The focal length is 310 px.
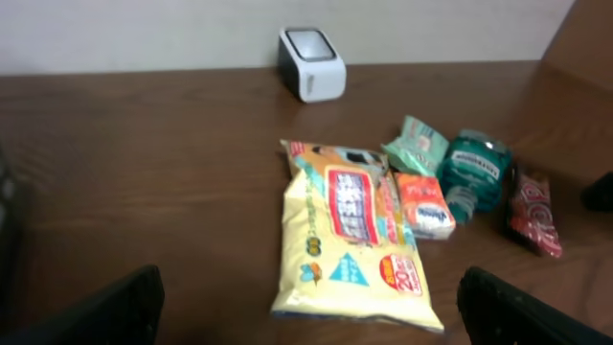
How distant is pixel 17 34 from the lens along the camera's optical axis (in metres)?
0.447

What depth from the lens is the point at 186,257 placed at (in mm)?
269

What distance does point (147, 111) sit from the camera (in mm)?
436

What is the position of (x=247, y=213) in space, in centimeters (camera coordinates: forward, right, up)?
(31.7, -6.2, -4.0)

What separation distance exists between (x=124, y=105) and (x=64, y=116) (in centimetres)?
7.2

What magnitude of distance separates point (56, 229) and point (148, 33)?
0.363m

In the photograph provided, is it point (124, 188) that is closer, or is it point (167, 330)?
point (167, 330)

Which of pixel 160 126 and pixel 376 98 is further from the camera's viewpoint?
pixel 376 98

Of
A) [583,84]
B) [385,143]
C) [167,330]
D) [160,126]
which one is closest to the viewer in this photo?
[167,330]

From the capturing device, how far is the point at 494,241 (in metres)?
0.330

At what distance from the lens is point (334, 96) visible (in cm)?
53.1

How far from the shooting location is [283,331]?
232mm

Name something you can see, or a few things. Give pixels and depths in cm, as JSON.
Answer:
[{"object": "yellow pack", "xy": [350, 235], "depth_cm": 27.2}]

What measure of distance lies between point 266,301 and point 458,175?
0.249 meters

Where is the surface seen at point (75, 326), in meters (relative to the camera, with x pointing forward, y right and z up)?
(0.063, -0.048, -0.031)

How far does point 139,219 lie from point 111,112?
0.216 meters

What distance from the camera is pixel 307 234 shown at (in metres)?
0.261

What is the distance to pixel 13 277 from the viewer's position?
23.7 centimetres
